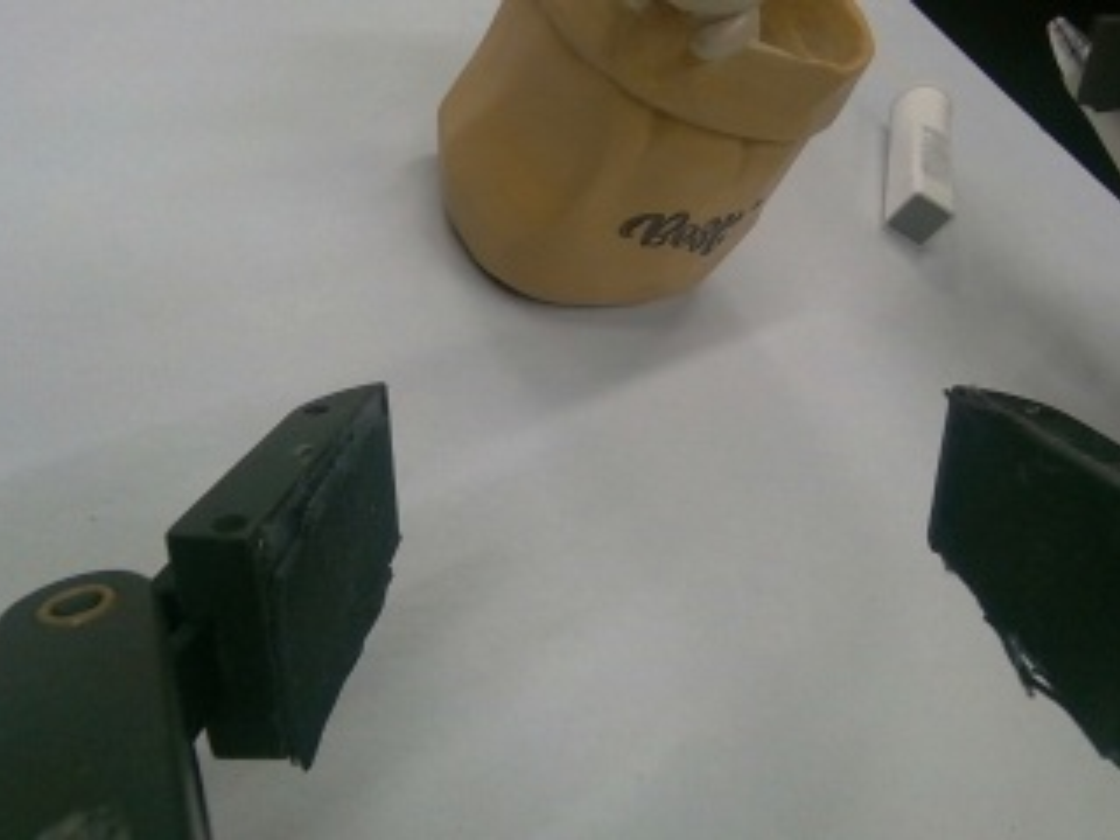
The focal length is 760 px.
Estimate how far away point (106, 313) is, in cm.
14.4
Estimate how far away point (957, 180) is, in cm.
35.5
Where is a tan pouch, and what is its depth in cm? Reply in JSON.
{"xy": [642, 148], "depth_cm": 15.4}
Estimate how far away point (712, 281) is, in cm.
23.0
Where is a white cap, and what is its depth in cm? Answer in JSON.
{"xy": [918, 162], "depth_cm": 29.5}
